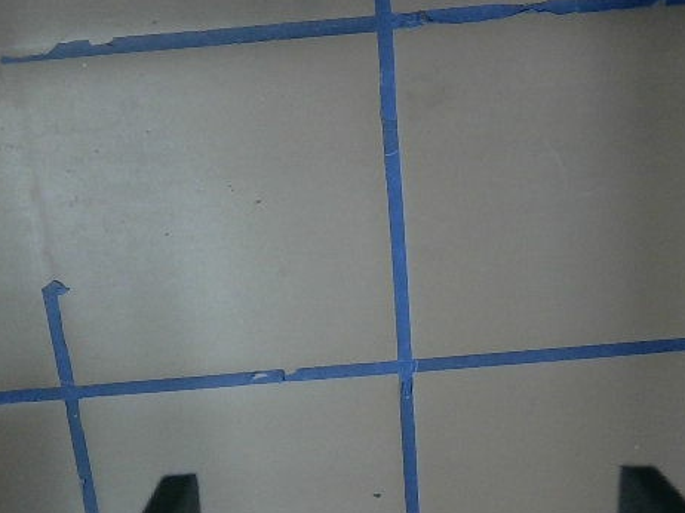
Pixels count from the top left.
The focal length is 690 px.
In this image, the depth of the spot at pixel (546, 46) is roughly 44.2cm.
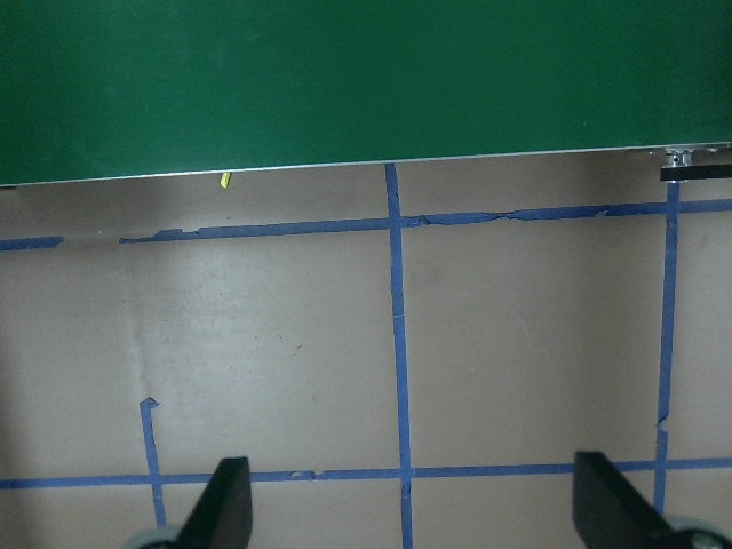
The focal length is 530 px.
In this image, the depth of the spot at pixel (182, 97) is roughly 38.6cm.
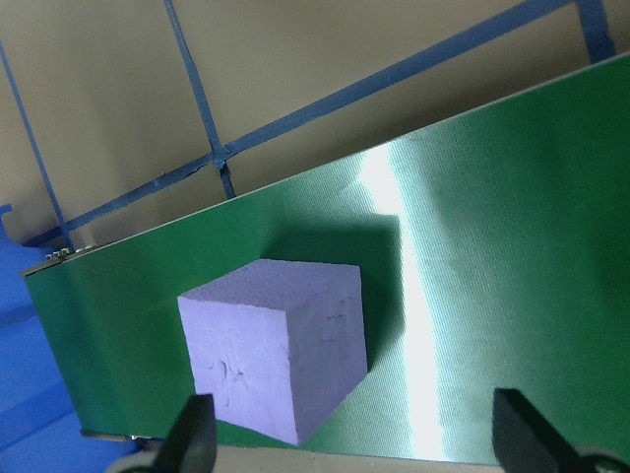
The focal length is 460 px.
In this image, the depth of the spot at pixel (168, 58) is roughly 34.0cm.
